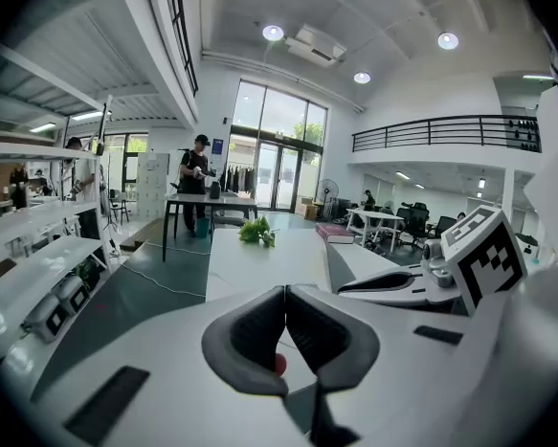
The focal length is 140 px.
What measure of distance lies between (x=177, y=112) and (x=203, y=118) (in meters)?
1.29

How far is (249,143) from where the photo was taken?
4168mm

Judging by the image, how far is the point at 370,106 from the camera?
4.04 meters

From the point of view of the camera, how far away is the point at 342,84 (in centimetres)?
392.8

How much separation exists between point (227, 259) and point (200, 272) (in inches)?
52.14

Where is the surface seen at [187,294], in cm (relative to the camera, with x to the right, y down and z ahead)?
(-83.5, 65.7, 114.6)

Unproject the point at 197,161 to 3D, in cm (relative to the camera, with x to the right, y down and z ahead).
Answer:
(-134.6, -100.4, 208.7)

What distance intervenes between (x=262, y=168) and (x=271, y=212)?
1.52m

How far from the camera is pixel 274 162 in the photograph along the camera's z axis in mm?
4704

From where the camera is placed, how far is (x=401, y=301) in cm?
11.1

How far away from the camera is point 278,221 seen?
4112 mm

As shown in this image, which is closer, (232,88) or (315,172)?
(232,88)

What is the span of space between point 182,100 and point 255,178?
9.032ft

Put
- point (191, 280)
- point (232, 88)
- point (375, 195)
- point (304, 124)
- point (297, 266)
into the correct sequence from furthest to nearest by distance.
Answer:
point (375, 195) > point (304, 124) > point (232, 88) > point (191, 280) > point (297, 266)

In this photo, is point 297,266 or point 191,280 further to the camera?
point 191,280

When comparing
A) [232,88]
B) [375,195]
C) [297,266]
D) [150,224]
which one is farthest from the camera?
[375,195]

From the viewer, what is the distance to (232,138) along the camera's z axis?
3.92m

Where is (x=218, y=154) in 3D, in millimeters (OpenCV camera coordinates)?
(-1747, -1959, 3737)

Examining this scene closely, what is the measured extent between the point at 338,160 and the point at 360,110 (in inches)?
96.72

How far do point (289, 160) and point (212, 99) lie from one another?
125.38 inches

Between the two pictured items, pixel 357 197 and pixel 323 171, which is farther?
pixel 357 197

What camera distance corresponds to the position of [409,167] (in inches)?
145.55

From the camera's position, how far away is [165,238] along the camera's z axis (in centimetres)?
143.6
